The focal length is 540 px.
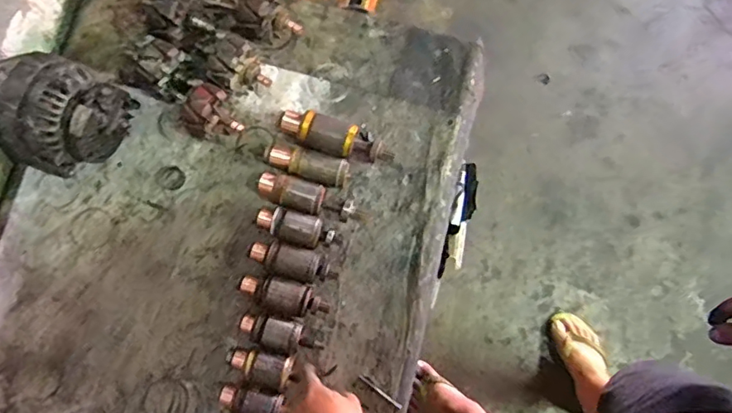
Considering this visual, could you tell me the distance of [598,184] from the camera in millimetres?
1499

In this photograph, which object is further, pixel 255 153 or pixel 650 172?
pixel 650 172

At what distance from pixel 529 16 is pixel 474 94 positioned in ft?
2.531

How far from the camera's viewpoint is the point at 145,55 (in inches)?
33.58

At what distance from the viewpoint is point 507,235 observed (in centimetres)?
145.6

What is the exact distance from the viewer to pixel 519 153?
1491 mm

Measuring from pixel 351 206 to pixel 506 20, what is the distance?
996 mm

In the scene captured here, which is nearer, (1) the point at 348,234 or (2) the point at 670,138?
(1) the point at 348,234

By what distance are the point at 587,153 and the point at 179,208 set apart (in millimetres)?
1137

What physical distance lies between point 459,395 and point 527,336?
24.8 cm

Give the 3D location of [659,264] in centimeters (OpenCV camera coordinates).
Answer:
(79.8, 15.6, 145.6)

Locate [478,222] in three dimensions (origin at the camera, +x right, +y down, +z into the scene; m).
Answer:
(0.304, 0.044, 1.453)

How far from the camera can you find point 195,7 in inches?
34.52

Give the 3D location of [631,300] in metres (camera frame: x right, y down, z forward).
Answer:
(0.704, 0.249, 1.422)

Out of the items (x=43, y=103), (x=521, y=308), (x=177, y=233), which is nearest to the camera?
(x=43, y=103)

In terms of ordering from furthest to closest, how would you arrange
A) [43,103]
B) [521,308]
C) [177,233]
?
[521,308] > [177,233] > [43,103]

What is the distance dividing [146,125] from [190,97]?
10.8cm

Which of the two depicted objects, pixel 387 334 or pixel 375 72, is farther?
pixel 375 72

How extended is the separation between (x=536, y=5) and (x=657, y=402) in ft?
4.032

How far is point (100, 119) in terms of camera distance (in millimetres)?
786

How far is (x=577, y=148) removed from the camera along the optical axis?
1.514m

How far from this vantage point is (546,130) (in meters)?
1.499

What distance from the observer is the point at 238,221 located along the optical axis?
2.902 ft
